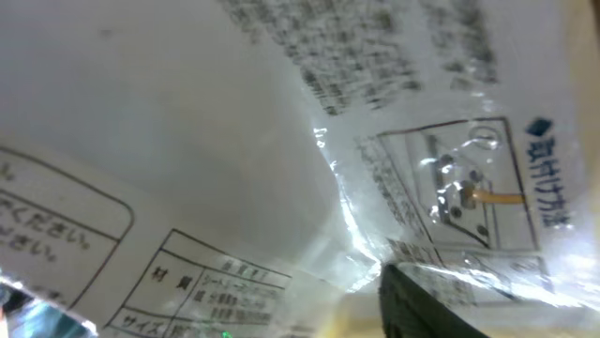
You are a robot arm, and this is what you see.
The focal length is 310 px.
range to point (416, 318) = 6.8 cm.
